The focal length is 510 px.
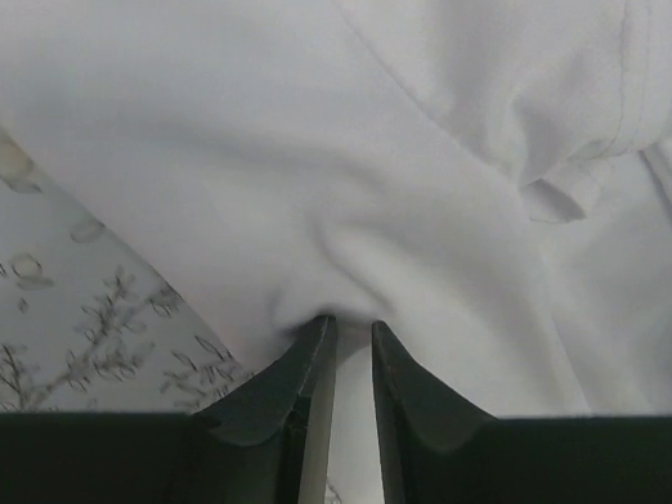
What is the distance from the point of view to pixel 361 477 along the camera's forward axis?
166 millimetres

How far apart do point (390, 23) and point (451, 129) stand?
0.098ft

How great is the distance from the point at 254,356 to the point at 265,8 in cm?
9.0

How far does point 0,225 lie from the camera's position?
0.392 feet

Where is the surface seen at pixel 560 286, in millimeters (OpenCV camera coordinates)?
(79, 12, 175)

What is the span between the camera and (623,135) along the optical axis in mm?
134

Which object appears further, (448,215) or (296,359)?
(448,215)

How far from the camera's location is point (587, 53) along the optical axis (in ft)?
0.42

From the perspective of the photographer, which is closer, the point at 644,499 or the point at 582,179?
the point at 644,499

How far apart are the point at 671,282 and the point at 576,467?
0.654 ft

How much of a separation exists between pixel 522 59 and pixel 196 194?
0.287 ft

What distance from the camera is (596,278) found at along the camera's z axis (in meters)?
0.18

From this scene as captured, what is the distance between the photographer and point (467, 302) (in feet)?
0.49

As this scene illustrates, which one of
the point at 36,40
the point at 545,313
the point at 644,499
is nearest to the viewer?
the point at 644,499

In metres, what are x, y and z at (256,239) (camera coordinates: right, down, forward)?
(-0.020, -0.003, 0.130)

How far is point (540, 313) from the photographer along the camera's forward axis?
151mm

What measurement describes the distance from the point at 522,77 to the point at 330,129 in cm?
5.0

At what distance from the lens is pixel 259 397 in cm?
8.5

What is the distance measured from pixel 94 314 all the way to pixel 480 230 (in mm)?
104

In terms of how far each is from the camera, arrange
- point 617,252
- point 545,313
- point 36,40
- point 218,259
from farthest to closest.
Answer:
point 617,252 > point 545,313 > point 218,259 > point 36,40

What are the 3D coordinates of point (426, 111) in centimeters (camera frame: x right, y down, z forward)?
(2.3, -3.6, 13.0)

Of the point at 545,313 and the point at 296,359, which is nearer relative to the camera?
the point at 296,359

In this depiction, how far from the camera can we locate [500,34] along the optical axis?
0.409 ft
